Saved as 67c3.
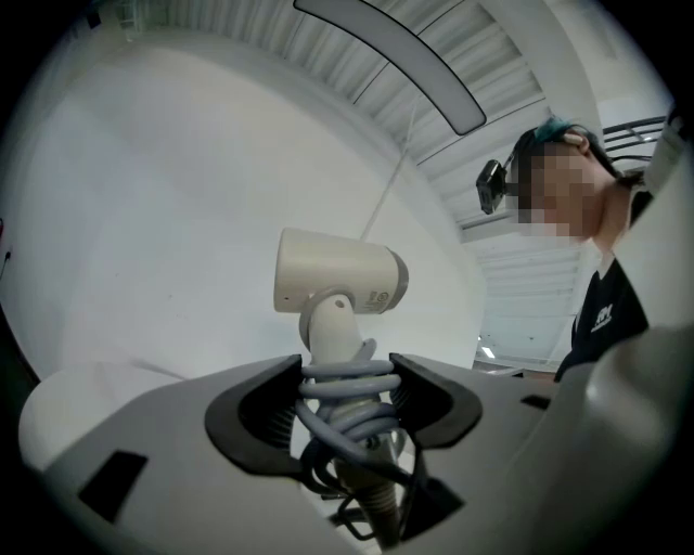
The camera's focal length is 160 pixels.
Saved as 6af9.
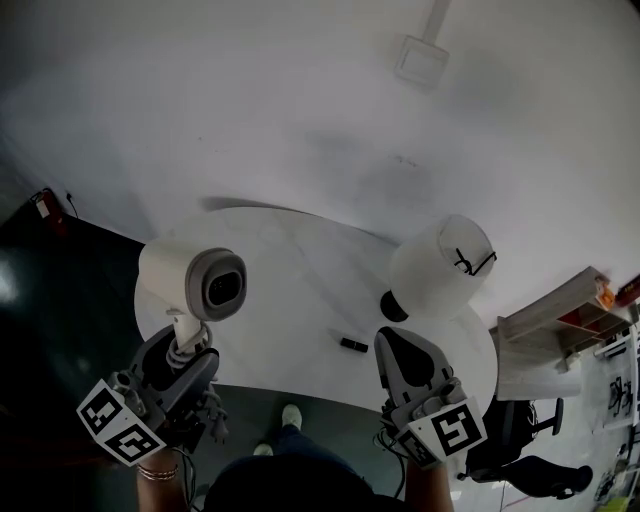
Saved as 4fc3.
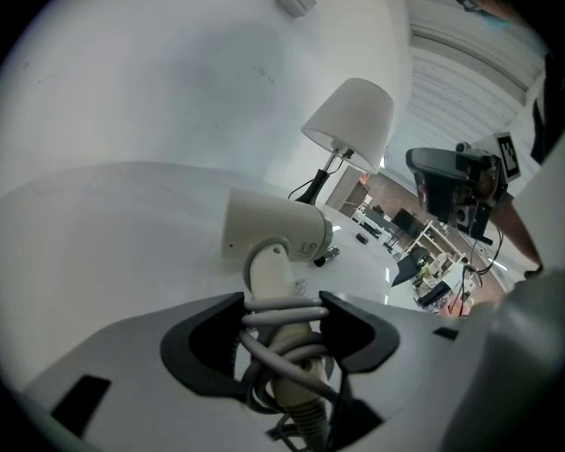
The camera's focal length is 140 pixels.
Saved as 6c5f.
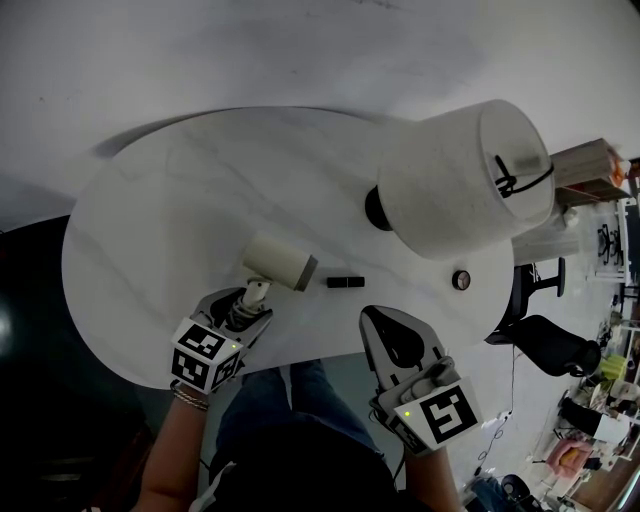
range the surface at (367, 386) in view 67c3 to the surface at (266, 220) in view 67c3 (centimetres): 65.6
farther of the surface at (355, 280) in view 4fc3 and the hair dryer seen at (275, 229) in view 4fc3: surface at (355, 280) in view 4fc3
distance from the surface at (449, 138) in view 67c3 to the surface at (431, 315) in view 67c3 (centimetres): 134.3
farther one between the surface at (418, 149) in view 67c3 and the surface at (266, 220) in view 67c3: surface at (418, 149) in view 67c3
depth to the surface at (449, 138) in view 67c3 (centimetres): 88.8
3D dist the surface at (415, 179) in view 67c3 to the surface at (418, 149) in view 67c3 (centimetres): 28.5
